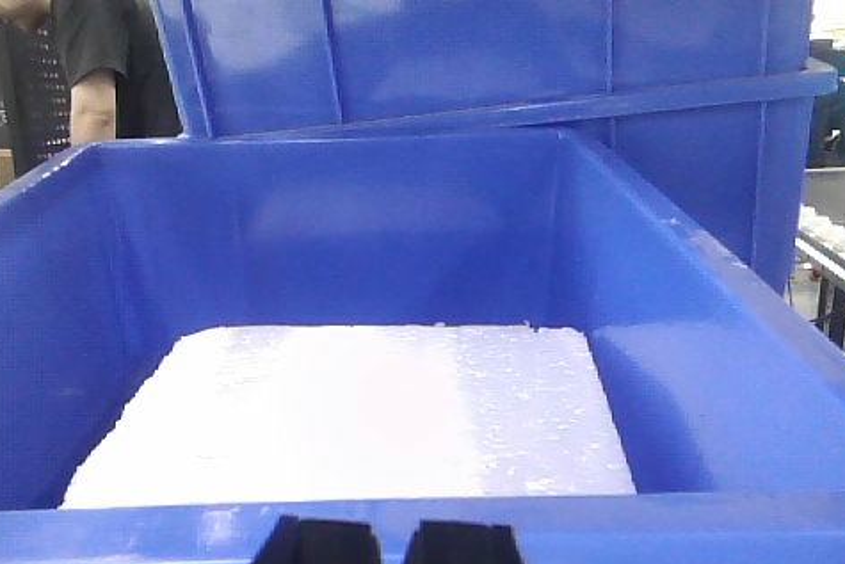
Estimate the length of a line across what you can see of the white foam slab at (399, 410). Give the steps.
Real span ~ 24.2 cm
Edge pixels: (119, 418), (608, 405)
Span in pixels = sqrt((608 - 119)**2 + (418 - 405)**2) = 489 px
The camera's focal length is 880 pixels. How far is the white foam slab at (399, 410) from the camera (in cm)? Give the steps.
Depth = focal length * real span / span in pixels = 880 * 24.2 / 489 = 43.6 cm
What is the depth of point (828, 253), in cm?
90.1
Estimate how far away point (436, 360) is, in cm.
49.1
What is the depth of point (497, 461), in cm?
39.2
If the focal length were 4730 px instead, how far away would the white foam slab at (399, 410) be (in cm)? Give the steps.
Depth = focal length * real span / span in pixels = 4730 * 24.2 / 489 = 234.1 cm
